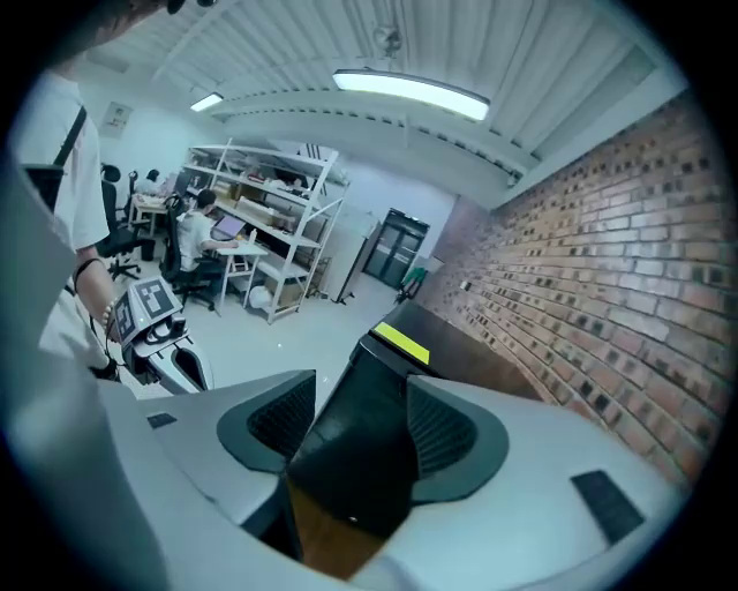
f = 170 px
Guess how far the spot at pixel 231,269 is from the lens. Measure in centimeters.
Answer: 152.9 cm
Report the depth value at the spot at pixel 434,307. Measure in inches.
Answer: 101.0 in
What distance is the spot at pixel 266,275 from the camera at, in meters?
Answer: 2.020 m
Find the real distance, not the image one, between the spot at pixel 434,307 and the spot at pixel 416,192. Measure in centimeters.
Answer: 348.9 cm
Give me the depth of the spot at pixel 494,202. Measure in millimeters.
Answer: 1707 mm
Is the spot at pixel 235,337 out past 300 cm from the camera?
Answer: no
